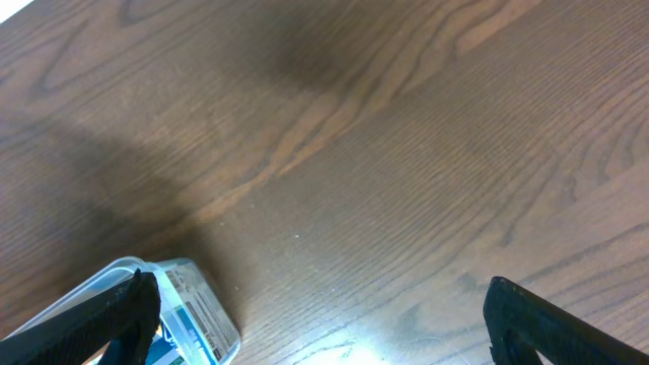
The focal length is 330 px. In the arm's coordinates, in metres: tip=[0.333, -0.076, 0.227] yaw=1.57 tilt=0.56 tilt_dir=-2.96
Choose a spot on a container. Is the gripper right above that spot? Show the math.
Container: at (197, 340)
Where the gripper would land: (349, 244)
Gap right in the picture ≈ -0.124 m
Gap up in the picture ≈ -0.077 m
Picture right, in the arm's axes = (cos(yaw), sin(yaw)) = (cos(1.57), sin(1.57)) = (0.001, 1.000)
Picture up, in the arm's axes = (-sin(yaw), cos(yaw)) = (-1.000, 0.001)
Move = gap right · picture right + gap up · picture up = -0.124 · (0.001, 1.000) + (-0.077) · (-1.000, 0.001) = (0.077, -0.124) m
New position = tip + move = (0.333, -0.076) + (0.077, -0.124) = (0.410, -0.200) m
Distance to move = √(0.077² + (-0.124)²) = 0.146 m
Lined up (within 0.02 m)? 0.146 ≥ 0.02, so no
